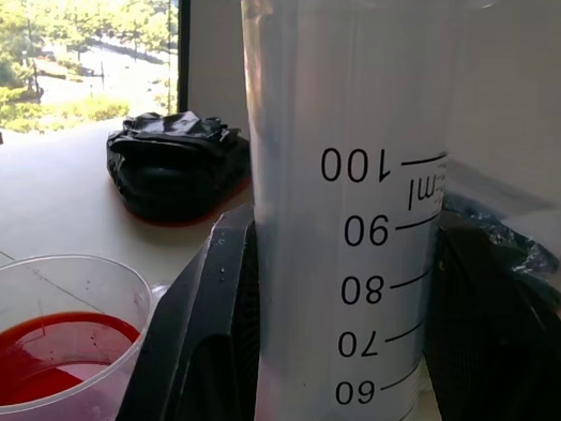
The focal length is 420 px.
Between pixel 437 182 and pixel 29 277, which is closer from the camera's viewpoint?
pixel 437 182

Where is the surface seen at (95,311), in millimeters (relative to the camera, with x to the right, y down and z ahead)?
(-102, 56, 234)

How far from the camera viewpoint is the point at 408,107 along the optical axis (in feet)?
0.21

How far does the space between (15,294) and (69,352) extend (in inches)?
1.74

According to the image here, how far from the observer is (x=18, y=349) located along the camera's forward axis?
0.22 metres

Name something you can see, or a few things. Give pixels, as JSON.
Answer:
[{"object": "large clear plastic syringe", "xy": [344, 206]}]

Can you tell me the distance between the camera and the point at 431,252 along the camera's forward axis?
75 millimetres

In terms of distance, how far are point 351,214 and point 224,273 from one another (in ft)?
0.07

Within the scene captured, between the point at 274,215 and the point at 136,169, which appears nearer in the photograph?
the point at 274,215

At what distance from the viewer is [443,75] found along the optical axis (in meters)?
0.07

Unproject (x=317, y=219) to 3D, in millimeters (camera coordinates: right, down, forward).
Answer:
(6, 1, 67)

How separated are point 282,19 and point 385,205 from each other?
32mm

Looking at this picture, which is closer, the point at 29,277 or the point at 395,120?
the point at 395,120

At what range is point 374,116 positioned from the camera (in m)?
0.06

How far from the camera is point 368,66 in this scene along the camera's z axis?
0.06 m

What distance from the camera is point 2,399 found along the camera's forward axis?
213 mm

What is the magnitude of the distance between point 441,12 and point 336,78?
0.061ft

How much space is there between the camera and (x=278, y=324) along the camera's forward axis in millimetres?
78
